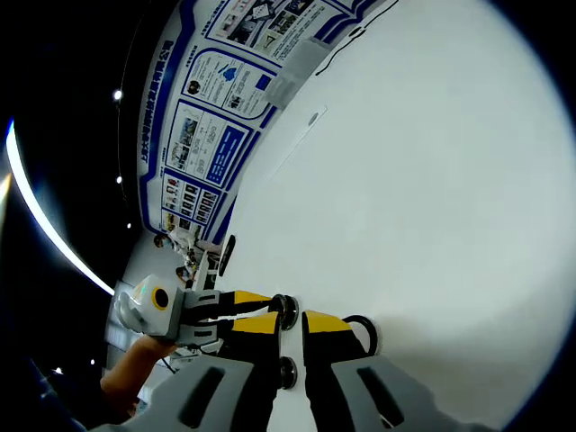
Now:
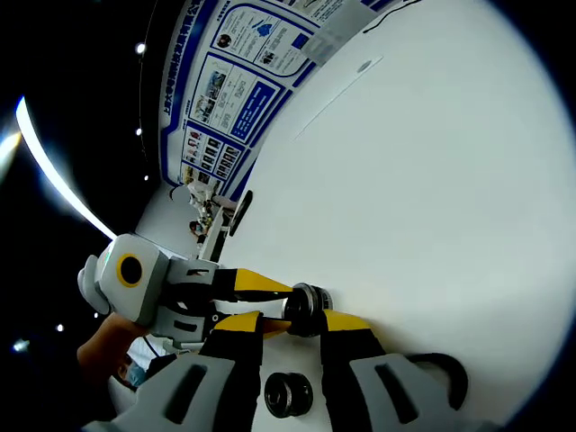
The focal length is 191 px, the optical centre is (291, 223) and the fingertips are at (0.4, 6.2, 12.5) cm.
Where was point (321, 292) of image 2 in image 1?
[291, 296]
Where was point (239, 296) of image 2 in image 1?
[238, 310]
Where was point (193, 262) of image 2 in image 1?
[201, 292]
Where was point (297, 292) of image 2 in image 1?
[275, 300]
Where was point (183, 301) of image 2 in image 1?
[197, 319]
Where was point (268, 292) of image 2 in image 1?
[257, 302]
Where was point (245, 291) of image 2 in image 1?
[242, 303]
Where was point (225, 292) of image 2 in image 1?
[228, 307]
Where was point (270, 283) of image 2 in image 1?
[258, 297]
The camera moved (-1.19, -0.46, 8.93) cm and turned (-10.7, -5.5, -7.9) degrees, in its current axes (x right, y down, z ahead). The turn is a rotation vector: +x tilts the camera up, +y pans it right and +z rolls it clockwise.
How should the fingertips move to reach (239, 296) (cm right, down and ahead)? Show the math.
Same point in image 1: (238, 310)
Lens distortion: too large to triangulate
Depth ≈ 14.3 cm
Right of the camera ≈ -4.2 cm
Down from the camera ≈ 6.0 cm
Offset = (right, down, depth) - fingertips = (-4.2, 6.0, 14.3) - (0.4, 6.2, 12.5) = (-4.6, -0.2, 1.8) cm
Would closing now pinch that exact spot? no
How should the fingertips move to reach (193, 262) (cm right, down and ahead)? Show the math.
Same point in image 1: (201, 292)
Lens distortion: too large to triangulate
Depth ≈ 16.3 cm
Right of the camera ≈ -9.4 cm
Down from the camera ≈ 3.8 cm
Offset = (right, down, depth) - fingertips = (-9.4, 3.8, 16.3) - (0.4, 6.2, 12.5) = (-9.8, -2.4, 3.8) cm
Would closing now pinch that exact spot? no
